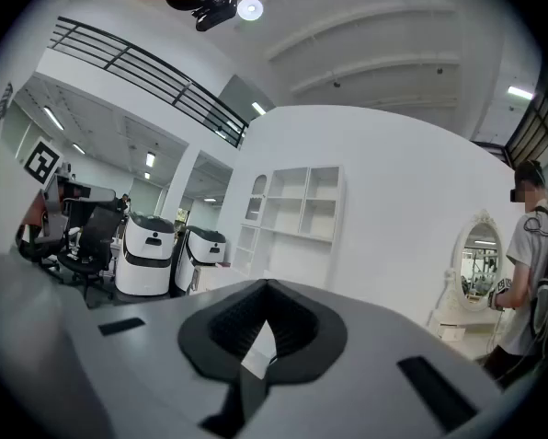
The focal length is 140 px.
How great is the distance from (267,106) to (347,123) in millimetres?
3448

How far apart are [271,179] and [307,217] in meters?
0.54

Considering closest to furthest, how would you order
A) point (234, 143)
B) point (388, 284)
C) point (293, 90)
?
point (388, 284) → point (234, 143) → point (293, 90)

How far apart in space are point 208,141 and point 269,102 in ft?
8.53

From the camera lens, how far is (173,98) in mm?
1597

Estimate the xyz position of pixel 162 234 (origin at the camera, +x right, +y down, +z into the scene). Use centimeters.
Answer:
(-114.5, 16.3, 118.7)

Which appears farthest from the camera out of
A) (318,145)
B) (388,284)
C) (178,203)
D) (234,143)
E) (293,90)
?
(293,90)

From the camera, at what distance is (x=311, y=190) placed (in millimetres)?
1233

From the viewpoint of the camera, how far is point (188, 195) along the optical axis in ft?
20.24

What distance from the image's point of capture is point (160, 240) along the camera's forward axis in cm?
117.6

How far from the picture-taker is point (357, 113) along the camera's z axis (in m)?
1.27

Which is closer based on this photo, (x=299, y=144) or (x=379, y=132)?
(x=379, y=132)

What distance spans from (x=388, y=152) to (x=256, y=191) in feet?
4.56

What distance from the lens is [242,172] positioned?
7.704ft

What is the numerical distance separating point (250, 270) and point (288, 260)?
15.56 inches

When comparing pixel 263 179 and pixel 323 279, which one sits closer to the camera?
pixel 323 279

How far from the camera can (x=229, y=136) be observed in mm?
2621

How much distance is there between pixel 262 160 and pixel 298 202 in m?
1.18

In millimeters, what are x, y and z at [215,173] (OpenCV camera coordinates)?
(-1489, -1171, 3260)

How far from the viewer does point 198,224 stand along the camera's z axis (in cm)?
650.3

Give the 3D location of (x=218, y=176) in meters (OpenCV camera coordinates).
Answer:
(-1.477, -1.146, 3.421)

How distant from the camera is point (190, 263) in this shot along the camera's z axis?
60.11 inches

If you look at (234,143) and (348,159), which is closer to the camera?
(348,159)
